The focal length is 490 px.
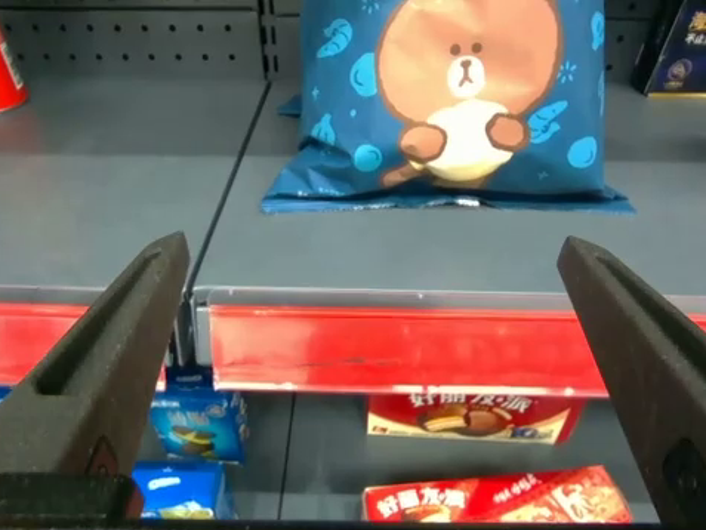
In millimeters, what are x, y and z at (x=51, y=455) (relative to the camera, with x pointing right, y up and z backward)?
(-41, -26, -64)

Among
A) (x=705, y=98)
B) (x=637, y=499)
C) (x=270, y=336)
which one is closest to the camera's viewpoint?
(x=270, y=336)

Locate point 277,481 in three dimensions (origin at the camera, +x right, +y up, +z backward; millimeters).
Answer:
(-85, -244, -540)

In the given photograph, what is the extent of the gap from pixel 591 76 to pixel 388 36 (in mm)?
95

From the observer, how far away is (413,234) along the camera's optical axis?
24.4 cm

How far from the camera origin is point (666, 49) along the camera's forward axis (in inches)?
15.31

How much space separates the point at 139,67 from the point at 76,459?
434mm

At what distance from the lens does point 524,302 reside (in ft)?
0.70

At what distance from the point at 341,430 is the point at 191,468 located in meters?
0.20

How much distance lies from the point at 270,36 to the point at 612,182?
28.3 cm

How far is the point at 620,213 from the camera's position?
0.26 metres

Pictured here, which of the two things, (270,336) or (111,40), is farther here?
(111,40)

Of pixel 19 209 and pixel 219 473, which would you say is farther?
pixel 219 473

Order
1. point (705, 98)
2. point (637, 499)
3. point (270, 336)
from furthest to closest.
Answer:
point (637, 499)
point (705, 98)
point (270, 336)

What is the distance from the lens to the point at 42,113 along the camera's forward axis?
364mm

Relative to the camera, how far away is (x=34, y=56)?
1.378ft

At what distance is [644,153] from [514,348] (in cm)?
19.7

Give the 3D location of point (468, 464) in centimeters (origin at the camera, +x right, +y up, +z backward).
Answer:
(13.1, -22.8, -55.5)

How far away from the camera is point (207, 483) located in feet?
1.40

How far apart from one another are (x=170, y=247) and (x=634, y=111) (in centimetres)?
39.0

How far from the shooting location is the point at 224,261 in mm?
231

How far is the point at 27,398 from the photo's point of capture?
2.84 inches
